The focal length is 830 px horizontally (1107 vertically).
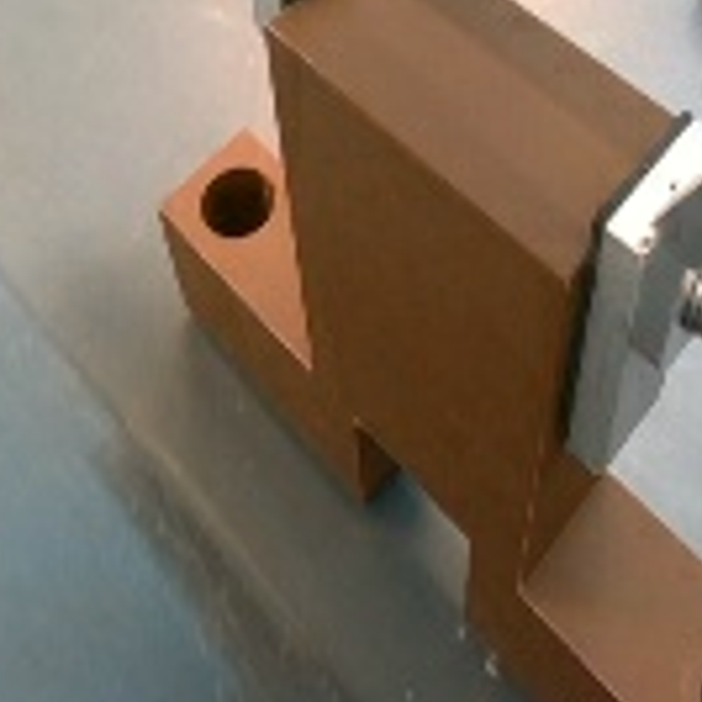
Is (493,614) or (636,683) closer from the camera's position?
(636,683)

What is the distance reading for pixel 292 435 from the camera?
22.4 cm

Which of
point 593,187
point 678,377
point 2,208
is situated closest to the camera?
point 593,187

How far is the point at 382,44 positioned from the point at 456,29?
0.039 ft

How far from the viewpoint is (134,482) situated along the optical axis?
0.203m

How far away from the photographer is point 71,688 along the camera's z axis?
0.560 ft

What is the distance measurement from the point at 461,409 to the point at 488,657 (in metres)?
0.069

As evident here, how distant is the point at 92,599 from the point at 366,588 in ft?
0.212

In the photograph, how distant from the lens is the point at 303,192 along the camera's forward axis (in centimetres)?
15.3

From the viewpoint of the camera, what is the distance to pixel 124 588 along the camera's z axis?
0.180 meters

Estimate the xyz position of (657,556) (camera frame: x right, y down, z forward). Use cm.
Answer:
(6.4, 3.2, 16.6)

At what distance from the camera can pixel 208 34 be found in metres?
0.297

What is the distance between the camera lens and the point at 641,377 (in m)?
0.122

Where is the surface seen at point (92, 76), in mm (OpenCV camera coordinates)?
(-86, -69, 291)

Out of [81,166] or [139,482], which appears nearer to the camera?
[139,482]

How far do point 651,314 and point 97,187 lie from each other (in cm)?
20.1

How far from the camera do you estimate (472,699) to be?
189 mm

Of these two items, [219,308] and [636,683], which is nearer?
[636,683]

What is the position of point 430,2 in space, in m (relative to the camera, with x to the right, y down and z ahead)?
(0.013, -0.042, 0.137)

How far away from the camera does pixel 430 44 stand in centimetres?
13.2

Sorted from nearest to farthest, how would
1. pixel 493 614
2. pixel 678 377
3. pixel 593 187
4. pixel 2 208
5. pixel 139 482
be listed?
pixel 593 187
pixel 493 614
pixel 139 482
pixel 678 377
pixel 2 208

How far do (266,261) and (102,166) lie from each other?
0.288 feet

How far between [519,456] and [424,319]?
2.4cm
